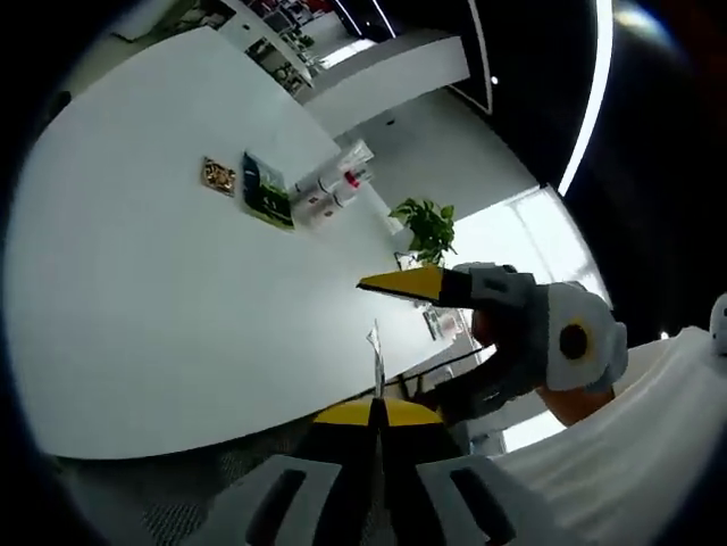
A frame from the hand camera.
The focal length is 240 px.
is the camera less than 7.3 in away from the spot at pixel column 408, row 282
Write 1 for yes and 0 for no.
1
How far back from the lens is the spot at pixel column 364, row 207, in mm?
About 1015 mm from the camera.
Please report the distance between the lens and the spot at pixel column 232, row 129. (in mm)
Approximately 325 mm.
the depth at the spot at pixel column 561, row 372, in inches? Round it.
Approximately 5 in.
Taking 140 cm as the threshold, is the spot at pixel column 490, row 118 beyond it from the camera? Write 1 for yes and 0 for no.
1
